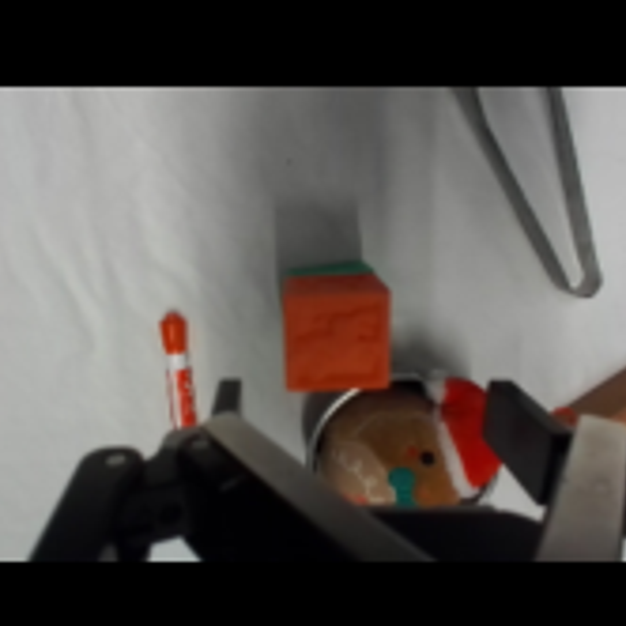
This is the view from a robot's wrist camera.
Order the green cube at column 333, row 265 and the red cube at column 337, row 329 by distance to the camera: which is closest? Tell me briefly.
Should be the red cube.
For this image, determine the depth of the point at column 201, row 273. (Unit: centimeters) Tell me briefly.
It's roughly 33.2 centimeters from the lens.
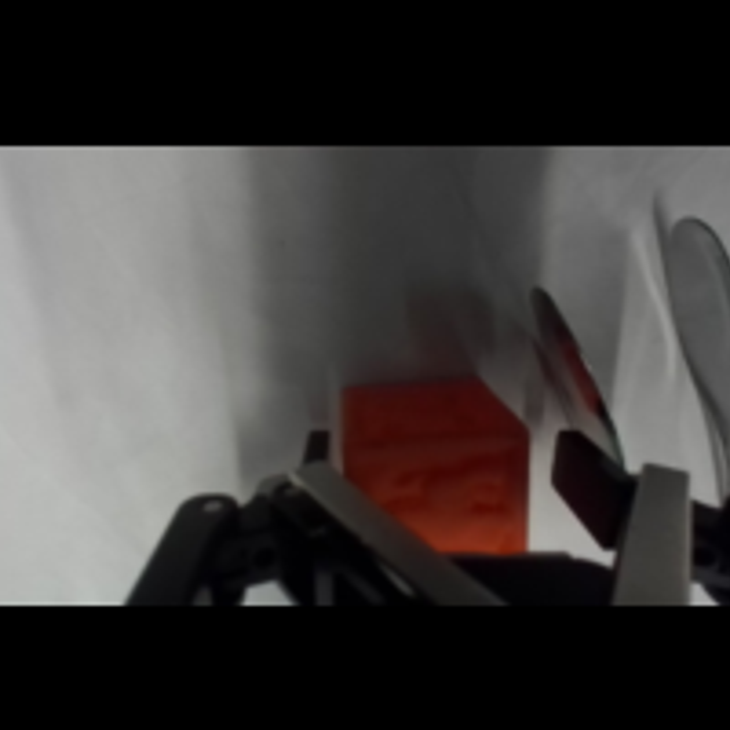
Order the red cube at column 436, row 465 and the point at column 260, row 450 by distance to the camera: which is closest? Tell me briefly.
Should be the red cube at column 436, row 465.
For this image, determine the depth of the point at column 406, row 315. (Unit: centimeters) Tell me briefly.
It's roughly 17.1 centimeters from the lens.
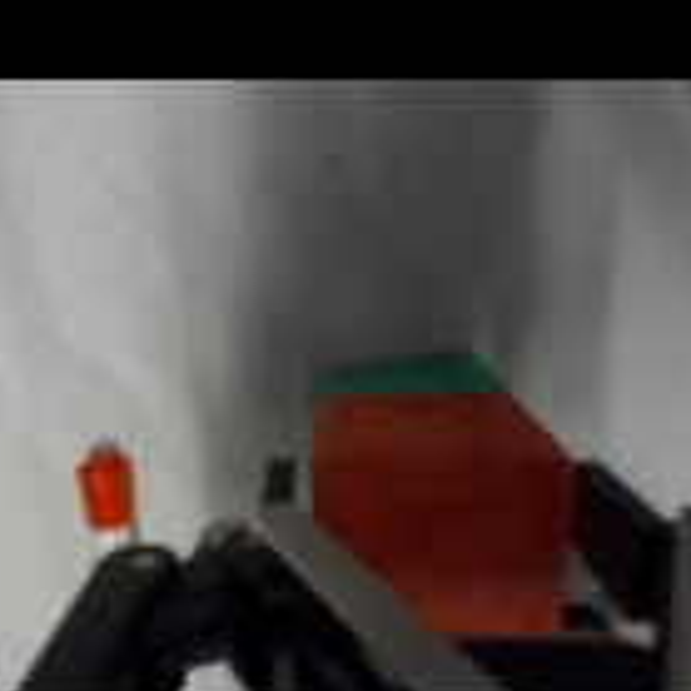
Order the red cube at column 439, row 509 and the green cube at column 410, row 375 by distance to the camera: which is closest? Tell me briefly.
Should be the red cube.
For this image, determine the depth of the point at column 504, row 370. (Unit: centimeters) Tell me briefly.
It's roughly 22.8 centimeters from the lens.
